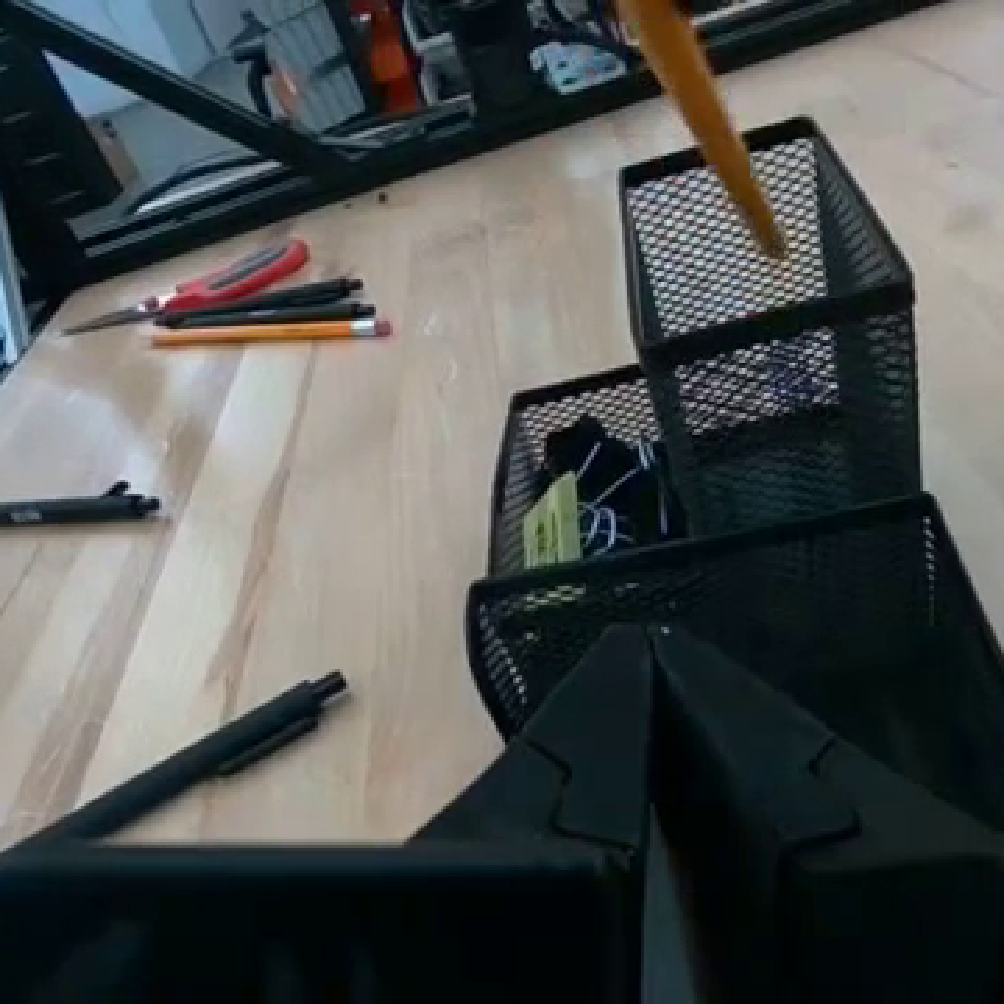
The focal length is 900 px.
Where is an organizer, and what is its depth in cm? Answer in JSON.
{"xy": [776, 338], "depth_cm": 19.6}
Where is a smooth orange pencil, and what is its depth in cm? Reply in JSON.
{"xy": [322, 330], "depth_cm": 46.8}
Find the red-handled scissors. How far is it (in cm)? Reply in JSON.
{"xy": [224, 288], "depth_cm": 54.1}
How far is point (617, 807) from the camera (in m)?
0.063
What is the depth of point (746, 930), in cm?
6.6
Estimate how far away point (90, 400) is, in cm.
49.5
